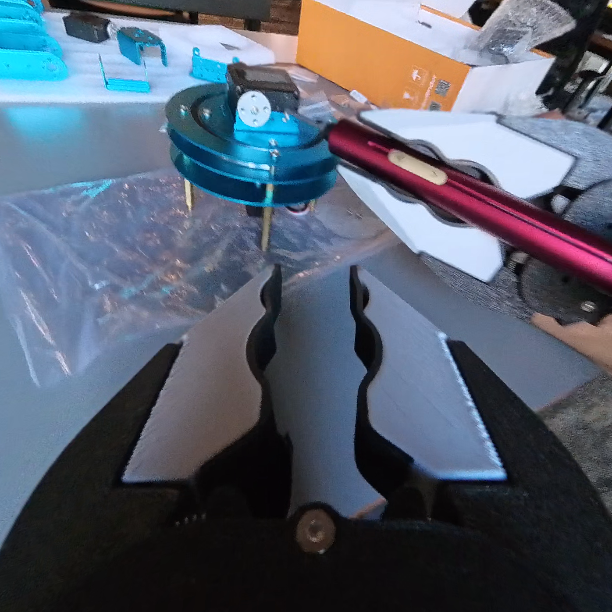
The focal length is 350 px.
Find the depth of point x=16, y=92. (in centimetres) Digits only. 34.6
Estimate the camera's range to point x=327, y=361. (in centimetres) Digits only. 21.3
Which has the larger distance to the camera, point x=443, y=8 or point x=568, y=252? point x=443, y=8
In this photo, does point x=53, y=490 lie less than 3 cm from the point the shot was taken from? No.
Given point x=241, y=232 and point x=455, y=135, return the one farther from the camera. point x=241, y=232
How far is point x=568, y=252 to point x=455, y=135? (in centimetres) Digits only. 7.4
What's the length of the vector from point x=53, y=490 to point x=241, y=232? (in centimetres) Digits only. 22.9
